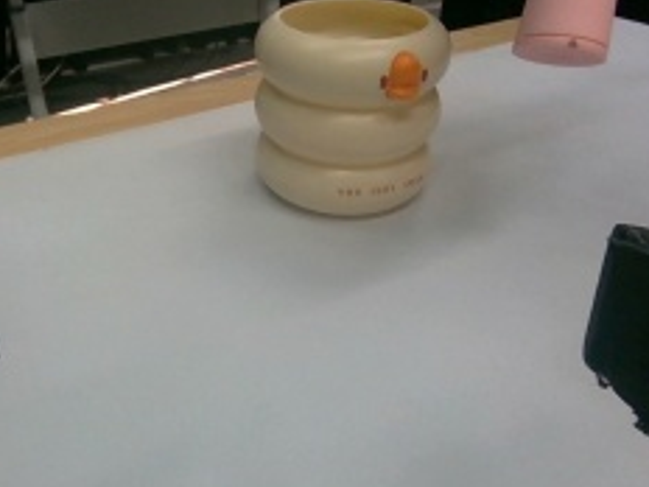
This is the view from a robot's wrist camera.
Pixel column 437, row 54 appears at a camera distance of 0.31m.
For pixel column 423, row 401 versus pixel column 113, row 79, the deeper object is pixel column 113, row 79.
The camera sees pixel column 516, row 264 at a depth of 0.32m.
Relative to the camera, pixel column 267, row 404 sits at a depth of 0.24m.
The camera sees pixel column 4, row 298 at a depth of 0.27m.
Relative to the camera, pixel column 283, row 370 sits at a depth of 0.25m.
